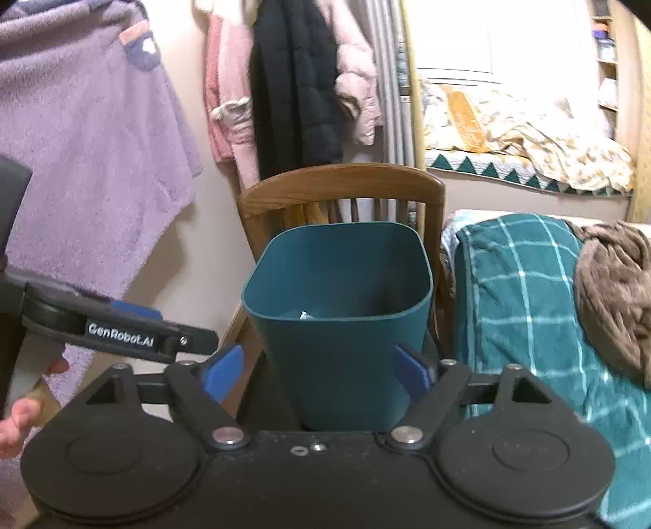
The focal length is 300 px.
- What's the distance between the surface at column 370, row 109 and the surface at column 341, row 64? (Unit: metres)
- I'd say 0.223 metres.
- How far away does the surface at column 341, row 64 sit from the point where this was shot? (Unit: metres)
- Maybe 0.877 metres.
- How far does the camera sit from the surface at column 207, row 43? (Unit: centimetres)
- It's 85.1 centimetres away.
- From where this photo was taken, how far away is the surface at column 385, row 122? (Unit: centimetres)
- Around 119.5 centimetres.
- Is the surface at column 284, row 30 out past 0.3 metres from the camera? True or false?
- True.
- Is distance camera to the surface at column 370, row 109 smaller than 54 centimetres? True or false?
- False.
